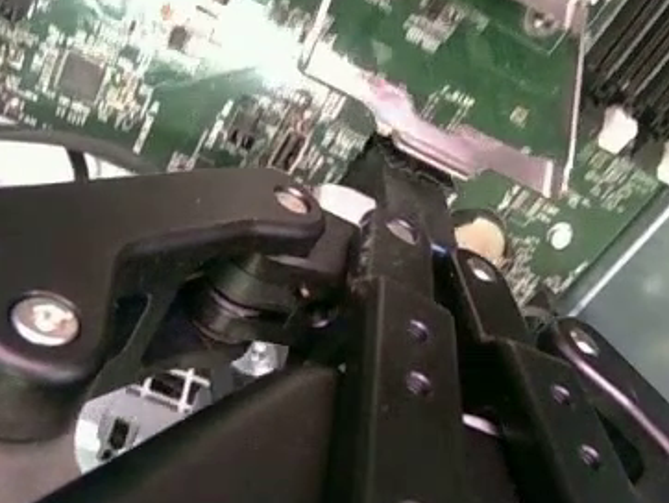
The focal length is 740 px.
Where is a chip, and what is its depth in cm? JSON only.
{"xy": [82, 78], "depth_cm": 20.1}
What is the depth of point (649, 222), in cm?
21.8
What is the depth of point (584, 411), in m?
0.094
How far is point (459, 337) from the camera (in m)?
0.113
